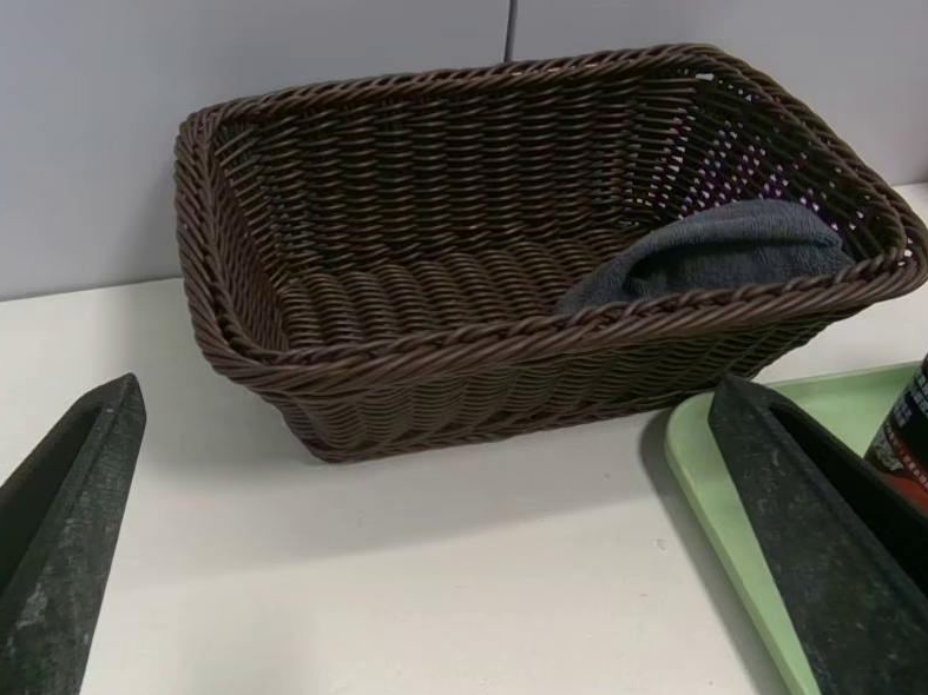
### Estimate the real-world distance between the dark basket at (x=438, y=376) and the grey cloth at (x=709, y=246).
about 14.1 cm

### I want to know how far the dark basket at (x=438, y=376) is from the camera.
about 27.4 cm

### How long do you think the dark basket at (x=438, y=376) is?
about 29.8 cm

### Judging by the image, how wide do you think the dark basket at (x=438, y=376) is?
about 19.2 cm

